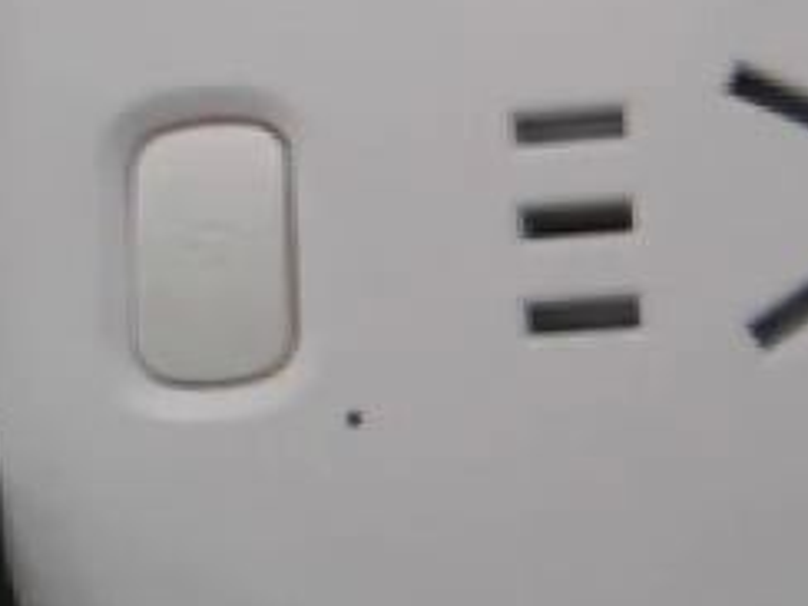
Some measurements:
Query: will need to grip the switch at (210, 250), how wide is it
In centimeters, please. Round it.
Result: 1 centimeter
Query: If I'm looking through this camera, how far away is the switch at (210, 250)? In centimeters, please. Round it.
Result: 11 centimeters
